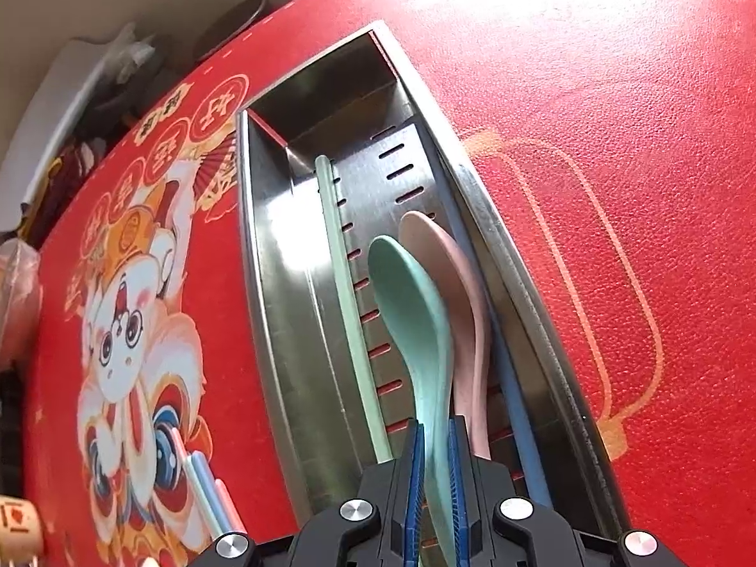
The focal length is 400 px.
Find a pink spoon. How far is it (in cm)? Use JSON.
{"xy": [472, 325], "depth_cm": 12.3}
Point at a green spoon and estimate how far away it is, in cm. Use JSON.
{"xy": [412, 325], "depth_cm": 13.1}
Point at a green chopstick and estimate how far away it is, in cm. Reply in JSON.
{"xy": [344, 273], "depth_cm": 17.1}
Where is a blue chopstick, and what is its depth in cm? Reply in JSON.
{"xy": [520, 421], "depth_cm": 12.5}
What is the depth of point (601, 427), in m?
0.128
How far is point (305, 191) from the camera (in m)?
0.194
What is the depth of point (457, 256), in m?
0.123
